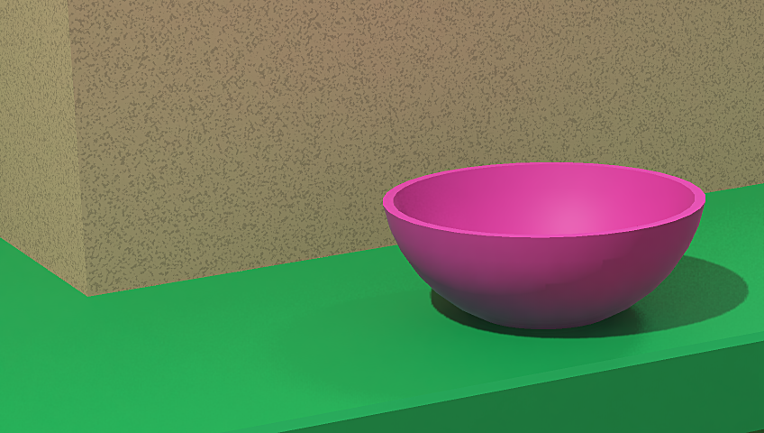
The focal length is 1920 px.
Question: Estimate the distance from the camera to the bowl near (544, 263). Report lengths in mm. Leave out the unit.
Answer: 512

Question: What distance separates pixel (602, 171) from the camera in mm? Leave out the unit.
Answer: 589

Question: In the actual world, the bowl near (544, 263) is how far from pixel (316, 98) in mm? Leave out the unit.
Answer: 128

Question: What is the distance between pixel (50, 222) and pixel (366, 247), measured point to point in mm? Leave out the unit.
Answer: 102

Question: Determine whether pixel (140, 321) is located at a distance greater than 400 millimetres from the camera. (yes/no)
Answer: Yes.

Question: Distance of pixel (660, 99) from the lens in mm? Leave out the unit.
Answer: 676

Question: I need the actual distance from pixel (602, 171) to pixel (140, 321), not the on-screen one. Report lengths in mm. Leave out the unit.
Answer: 148

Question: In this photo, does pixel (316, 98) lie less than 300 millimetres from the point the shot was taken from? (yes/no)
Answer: No.

